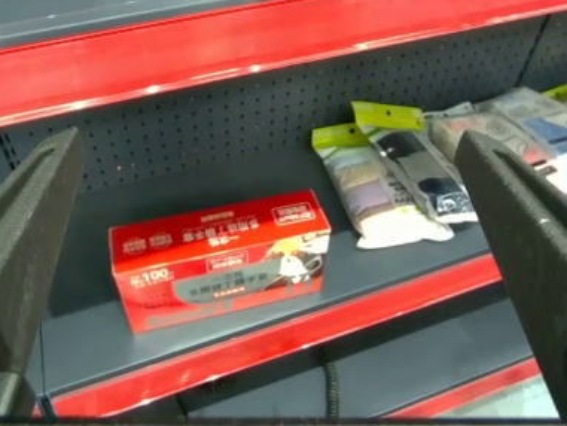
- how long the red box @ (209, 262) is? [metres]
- 0.228 m
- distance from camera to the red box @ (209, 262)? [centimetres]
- 50.2 cm
